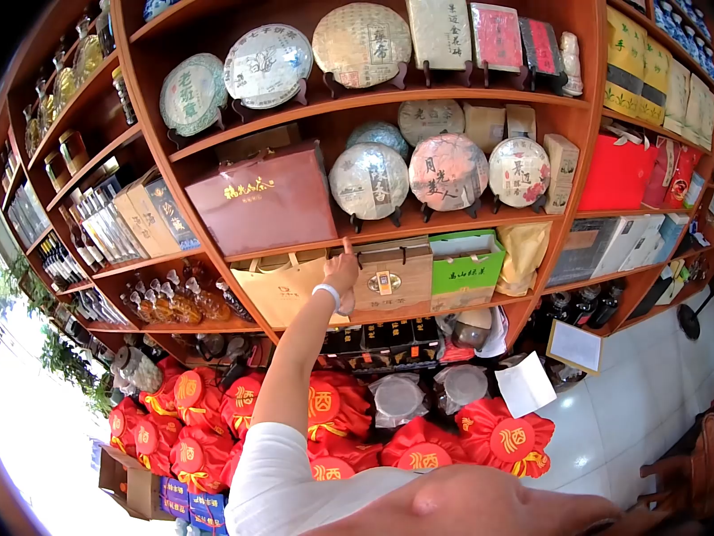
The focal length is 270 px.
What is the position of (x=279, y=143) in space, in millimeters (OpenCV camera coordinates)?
(-201, -316, 627)

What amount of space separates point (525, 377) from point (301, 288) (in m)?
0.97

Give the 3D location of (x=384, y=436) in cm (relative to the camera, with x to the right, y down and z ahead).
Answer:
(10.9, 73.1, 102.4)

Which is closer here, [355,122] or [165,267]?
[355,122]

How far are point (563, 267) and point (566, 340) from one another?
520 millimetres

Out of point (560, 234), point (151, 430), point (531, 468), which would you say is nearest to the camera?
point (560, 234)

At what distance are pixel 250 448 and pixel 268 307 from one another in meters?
0.61

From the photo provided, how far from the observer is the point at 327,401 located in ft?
3.37

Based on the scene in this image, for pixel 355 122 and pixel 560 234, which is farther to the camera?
pixel 355 122

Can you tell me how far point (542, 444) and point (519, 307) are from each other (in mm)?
585

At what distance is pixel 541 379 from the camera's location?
85.1 cm

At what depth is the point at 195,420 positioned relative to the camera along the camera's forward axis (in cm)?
101.5

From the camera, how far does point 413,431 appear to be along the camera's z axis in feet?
2.97

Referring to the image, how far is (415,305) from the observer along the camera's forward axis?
0.84 m

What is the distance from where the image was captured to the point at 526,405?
33.54 inches

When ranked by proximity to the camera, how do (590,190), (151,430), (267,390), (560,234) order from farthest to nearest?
(151,430), (560,234), (590,190), (267,390)

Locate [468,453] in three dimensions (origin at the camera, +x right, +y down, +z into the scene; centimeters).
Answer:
(42.0, 72.2, 82.1)

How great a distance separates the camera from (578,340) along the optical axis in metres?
0.95

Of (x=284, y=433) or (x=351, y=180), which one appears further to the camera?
(x=351, y=180)

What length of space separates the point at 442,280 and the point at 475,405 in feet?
1.98

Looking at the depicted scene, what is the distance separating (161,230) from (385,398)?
1.01m

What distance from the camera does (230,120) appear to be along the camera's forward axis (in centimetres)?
46.6

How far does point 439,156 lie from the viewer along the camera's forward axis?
54.1cm
